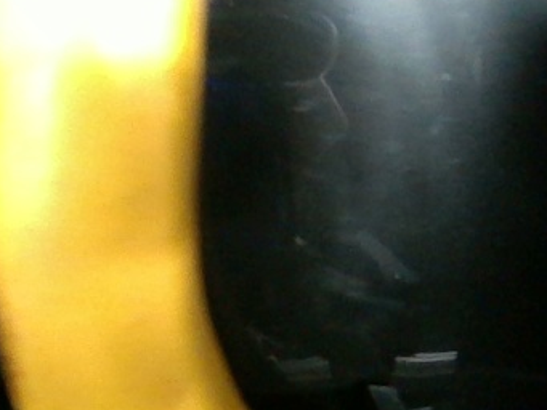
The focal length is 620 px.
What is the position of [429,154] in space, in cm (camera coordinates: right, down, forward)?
(3.3, -1.1, 13.7)

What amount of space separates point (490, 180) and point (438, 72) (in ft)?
0.087

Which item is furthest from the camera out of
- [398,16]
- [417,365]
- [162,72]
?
[417,365]

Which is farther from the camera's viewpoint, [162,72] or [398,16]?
[398,16]

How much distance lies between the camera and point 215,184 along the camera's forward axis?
5.30 inches

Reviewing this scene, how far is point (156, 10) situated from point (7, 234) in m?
0.042

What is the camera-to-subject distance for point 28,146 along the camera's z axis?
9.1 centimetres

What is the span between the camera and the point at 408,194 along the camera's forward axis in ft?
0.455

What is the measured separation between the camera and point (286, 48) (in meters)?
0.129

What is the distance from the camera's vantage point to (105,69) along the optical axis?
0.090 meters

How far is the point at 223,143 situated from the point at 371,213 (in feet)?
0.118

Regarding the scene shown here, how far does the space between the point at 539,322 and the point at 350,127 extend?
64mm

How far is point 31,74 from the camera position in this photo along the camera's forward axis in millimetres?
89

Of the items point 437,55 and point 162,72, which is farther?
point 437,55

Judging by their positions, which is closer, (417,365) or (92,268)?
(92,268)

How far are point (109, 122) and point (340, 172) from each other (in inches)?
2.33

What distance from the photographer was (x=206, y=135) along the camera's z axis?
13.2 centimetres

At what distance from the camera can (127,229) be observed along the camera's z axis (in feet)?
0.315

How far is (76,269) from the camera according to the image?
0.096 m

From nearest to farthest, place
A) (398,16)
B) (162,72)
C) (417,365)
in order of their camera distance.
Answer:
(162,72) < (398,16) < (417,365)

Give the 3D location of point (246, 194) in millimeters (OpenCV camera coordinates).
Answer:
(-6, -2, 136)

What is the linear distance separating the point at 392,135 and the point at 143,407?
0.075 metres

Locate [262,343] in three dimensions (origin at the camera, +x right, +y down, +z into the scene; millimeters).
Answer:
(-3, 32, 145)
